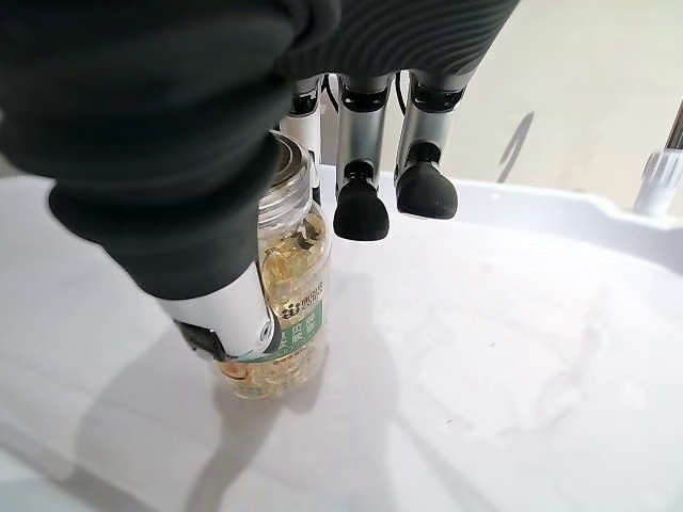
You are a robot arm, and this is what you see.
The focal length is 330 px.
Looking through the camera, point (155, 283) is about 60 mm away.
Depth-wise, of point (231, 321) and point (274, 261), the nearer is point (231, 321).
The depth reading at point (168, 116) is 42 mm.
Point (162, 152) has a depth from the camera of 43 mm.
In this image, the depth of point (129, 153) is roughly 42 mm.
